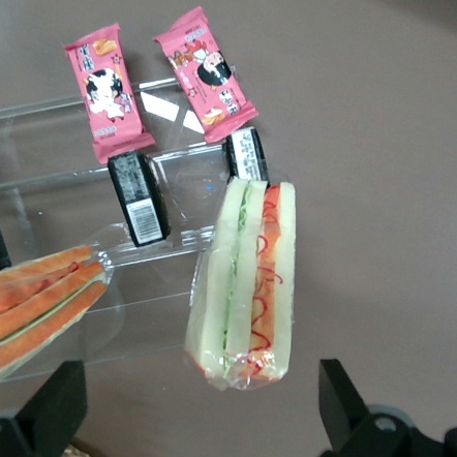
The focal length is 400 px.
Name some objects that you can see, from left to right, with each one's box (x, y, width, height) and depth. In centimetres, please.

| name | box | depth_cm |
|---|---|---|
| pink snack packet | [64, 24, 91, 139] | 37.1 |
| black box | [108, 151, 63, 96] | 30.9 |
| pink snack packet | [154, 6, 104, 137] | 38.1 |
| white bread sandwich | [185, 178, 111, 211] | 21.6 |
| black box | [223, 127, 46, 54] | 30.8 |

